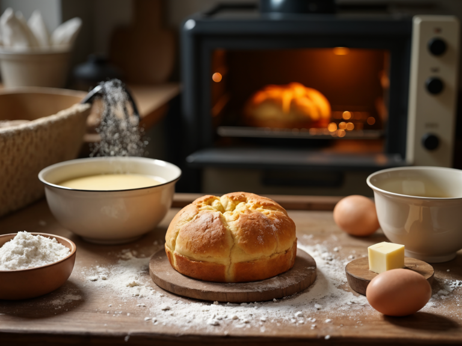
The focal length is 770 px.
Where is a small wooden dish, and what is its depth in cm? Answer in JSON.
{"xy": [238, 288], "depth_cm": 71.0}
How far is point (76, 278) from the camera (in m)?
0.756
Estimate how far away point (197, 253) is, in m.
0.723
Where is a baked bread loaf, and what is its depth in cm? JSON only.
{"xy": [231, 239], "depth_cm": 72.9}
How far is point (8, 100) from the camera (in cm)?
114.0
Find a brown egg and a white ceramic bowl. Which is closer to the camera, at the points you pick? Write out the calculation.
Brown egg: at (398, 292), depth: about 66.4 cm
White ceramic bowl: at (109, 205), depth: about 80.9 cm
Depths: 66.4 < 80.9
Closer: brown egg
